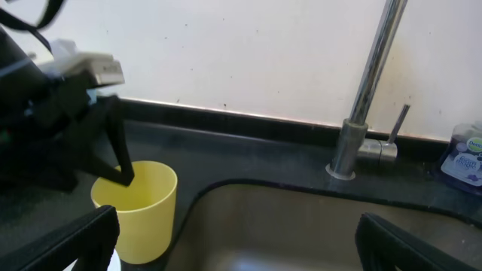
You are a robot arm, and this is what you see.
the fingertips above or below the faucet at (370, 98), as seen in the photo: below
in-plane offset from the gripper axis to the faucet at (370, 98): right: 0.180 meters, down: 0.042 meters
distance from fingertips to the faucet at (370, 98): 0.323 meters
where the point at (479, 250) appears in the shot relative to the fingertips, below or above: below
